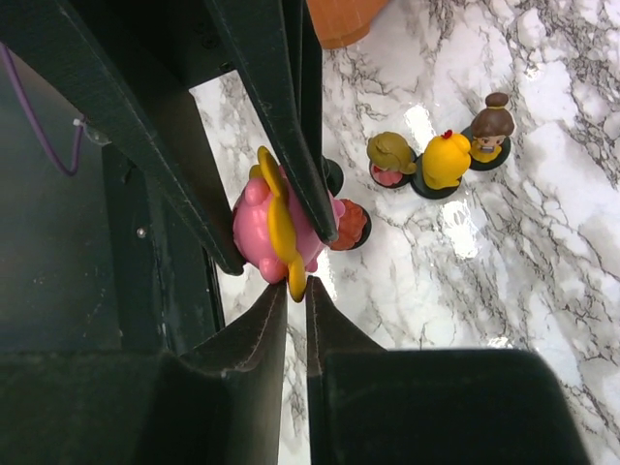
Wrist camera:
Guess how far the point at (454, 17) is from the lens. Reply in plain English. It's roughly 0.38 m from the lens.
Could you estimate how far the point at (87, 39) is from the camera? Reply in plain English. About 0.09 m from the camera.
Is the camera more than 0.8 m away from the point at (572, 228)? No.
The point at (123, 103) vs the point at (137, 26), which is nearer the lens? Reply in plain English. It looks like the point at (123, 103) is nearer.
